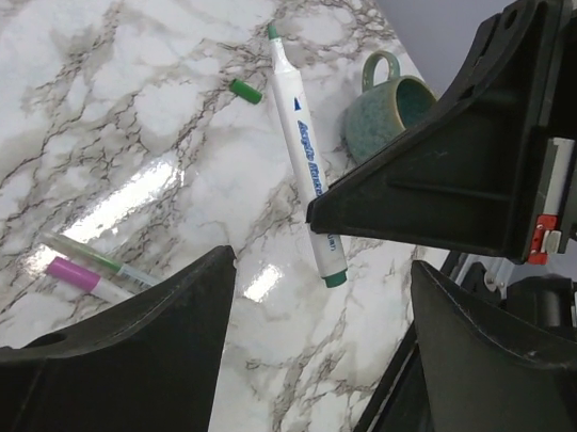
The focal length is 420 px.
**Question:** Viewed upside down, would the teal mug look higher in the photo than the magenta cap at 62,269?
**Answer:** No.

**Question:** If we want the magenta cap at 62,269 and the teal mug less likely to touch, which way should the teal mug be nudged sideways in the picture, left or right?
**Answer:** Right.

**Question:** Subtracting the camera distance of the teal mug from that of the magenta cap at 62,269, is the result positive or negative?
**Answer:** Negative.

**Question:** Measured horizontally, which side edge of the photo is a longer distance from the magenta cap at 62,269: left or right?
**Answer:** Right.

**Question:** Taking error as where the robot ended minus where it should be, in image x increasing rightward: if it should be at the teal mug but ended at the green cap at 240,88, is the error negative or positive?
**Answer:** Negative.

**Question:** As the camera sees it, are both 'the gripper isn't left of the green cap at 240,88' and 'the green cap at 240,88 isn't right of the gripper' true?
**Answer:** Yes.

